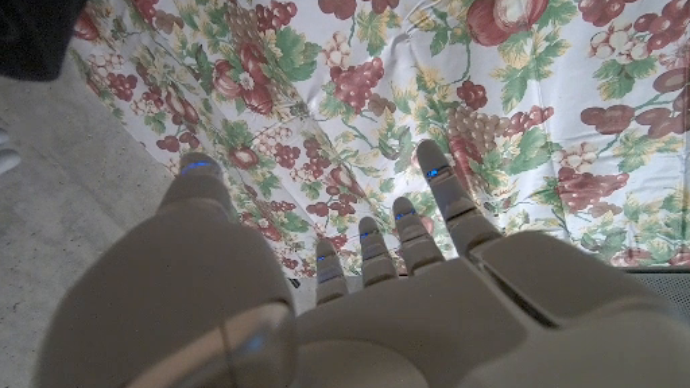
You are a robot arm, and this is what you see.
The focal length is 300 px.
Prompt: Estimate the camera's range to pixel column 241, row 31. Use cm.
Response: 53 centimetres

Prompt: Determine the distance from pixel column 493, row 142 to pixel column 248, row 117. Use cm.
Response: 48 centimetres

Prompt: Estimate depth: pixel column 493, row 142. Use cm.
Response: 47 centimetres

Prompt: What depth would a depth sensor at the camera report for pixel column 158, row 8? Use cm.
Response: 55 centimetres

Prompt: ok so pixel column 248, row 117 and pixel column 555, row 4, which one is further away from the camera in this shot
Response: pixel column 248, row 117

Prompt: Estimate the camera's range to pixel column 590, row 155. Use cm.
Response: 46 centimetres

